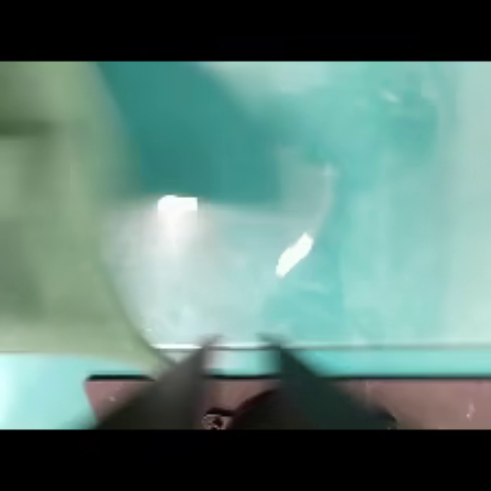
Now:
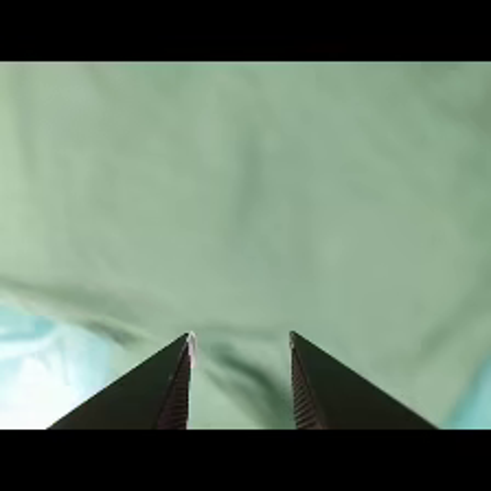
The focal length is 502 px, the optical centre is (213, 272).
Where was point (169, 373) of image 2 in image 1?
on the gripper
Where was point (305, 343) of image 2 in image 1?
on the gripper
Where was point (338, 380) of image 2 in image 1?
on the gripper
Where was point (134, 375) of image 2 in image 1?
on the gripper
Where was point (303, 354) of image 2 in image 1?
on the gripper
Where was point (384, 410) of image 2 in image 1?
on the gripper
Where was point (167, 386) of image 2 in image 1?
on the gripper
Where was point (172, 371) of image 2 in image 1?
on the gripper
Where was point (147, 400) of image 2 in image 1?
on the gripper
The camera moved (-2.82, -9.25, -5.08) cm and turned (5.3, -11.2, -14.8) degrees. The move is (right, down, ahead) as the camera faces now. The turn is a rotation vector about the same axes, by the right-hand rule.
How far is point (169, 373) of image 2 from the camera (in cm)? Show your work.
Match in image 1: it moves with the camera, so can't triangulate
Depth ≈ 13.4 cm
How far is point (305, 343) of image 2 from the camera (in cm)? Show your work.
Match in image 1: it moves with the camera, so can't triangulate
Depth ≈ 15.5 cm
